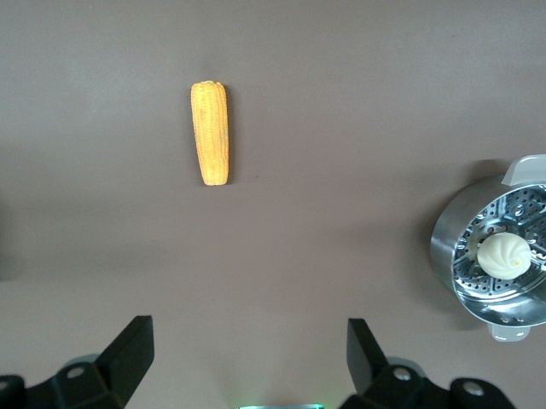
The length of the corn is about 15 centimeters.
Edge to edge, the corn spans 5 centimeters.
